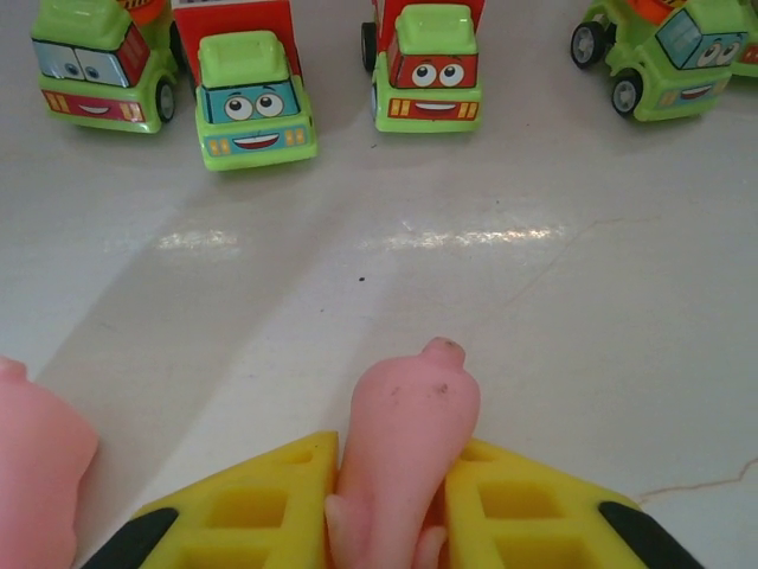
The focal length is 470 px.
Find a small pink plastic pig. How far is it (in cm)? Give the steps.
Location: (415, 409)
Edge pixels: (347, 442), (448, 468)
Size in pixels = √((448 - 347)² + (468 - 442)²) = 104 px
Real size ≈ 1.7 cm
Distance from the camera = focal length · real size / size in pixels = 470 · 1.7 / 104 = 7.7 cm
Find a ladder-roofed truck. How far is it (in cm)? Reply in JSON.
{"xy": [254, 117], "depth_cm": 11.3}
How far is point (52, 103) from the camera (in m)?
0.120
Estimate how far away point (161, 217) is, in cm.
12.0
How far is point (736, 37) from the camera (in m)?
0.124
